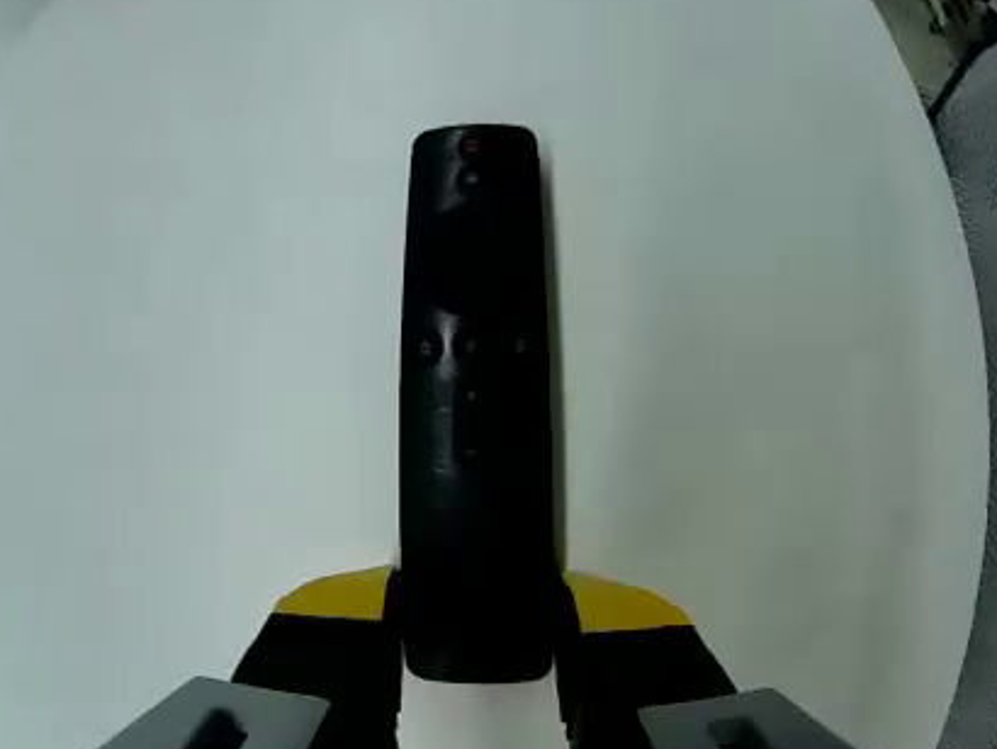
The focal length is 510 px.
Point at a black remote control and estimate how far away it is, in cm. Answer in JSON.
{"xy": [480, 567], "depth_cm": 10.8}
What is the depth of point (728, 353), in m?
0.14
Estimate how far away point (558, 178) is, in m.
0.16
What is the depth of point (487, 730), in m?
0.12
